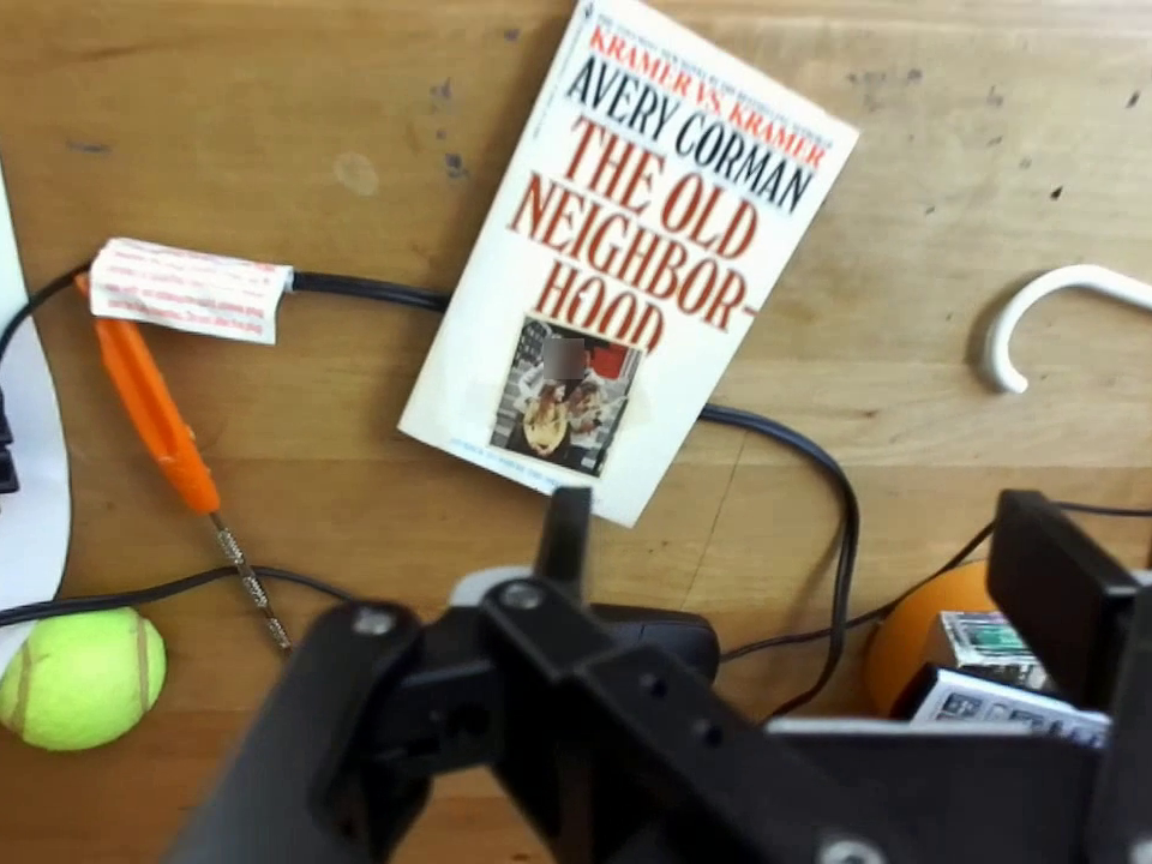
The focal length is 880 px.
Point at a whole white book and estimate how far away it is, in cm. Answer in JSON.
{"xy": [637, 257], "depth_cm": 32.8}
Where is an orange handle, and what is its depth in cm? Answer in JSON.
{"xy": [157, 413], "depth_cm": 33.0}
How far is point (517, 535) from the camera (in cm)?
40.6
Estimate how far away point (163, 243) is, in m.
0.333
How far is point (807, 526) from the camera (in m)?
0.413
